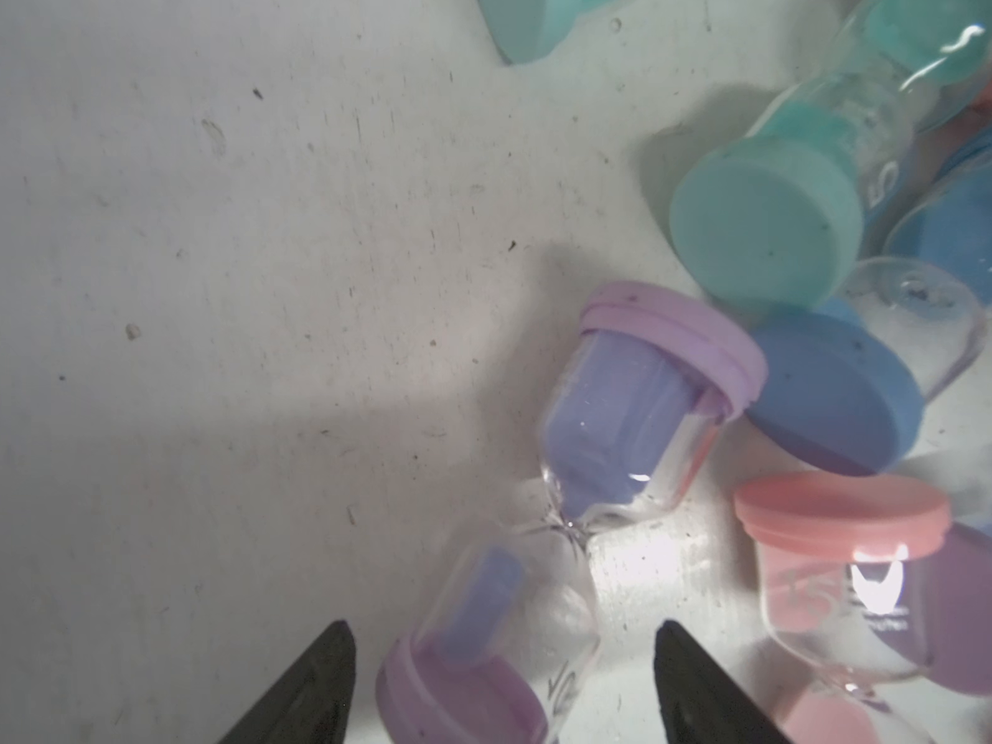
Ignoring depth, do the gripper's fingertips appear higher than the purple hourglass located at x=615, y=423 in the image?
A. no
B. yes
A.
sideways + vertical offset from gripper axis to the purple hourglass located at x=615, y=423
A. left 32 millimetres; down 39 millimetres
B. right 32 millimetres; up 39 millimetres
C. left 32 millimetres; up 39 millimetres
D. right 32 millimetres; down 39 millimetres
B.
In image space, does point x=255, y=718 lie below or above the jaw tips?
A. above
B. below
B.
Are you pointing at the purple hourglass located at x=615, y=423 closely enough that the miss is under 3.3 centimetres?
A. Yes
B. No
B.
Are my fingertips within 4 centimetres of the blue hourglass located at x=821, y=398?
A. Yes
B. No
B.
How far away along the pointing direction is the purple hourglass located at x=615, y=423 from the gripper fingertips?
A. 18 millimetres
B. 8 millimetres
A.
